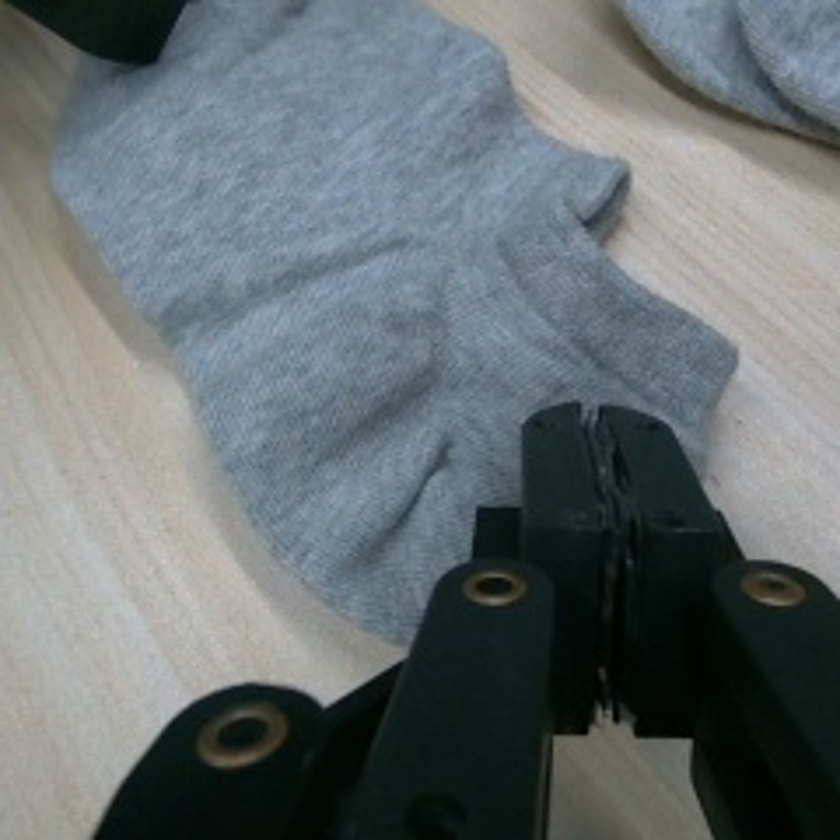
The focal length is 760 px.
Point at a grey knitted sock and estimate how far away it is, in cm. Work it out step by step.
Position in the image: (330, 208)
Opposite edges: (192, 384), (576, 154)
Span in pixels = √((576 - 192)² + (384 - 154)²) = 448 px
Physical span ≈ 7.1 cm
Distance from the camera = focal length × physical span / span in pixels = 760 × 7.1 / 448 = 12.0 cm
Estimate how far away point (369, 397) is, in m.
0.099
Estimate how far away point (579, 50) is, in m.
0.156
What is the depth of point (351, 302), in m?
0.106
